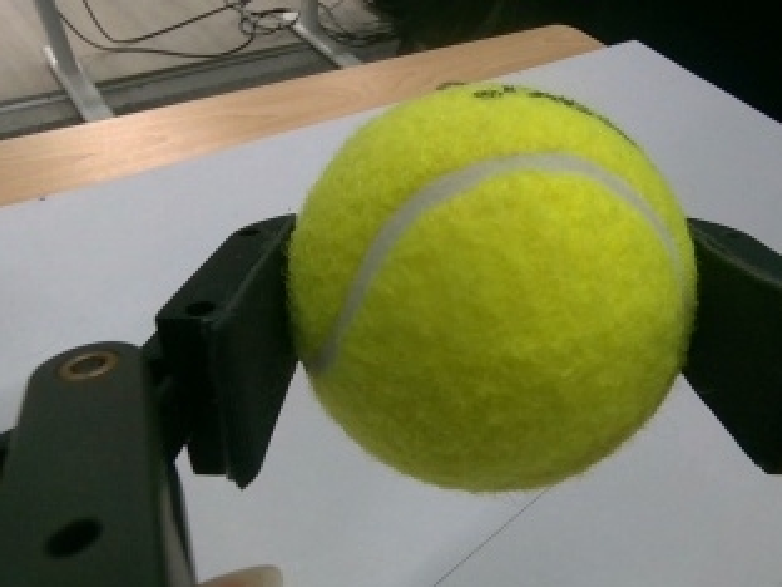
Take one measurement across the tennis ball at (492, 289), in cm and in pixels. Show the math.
Physical size ≈ 5.5 cm
Edges: (492, 84), (492, 490)
Apparent size = 490 − 84 = 406 px
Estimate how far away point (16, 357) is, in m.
0.247
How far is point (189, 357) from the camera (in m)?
0.073
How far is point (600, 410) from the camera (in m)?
0.067
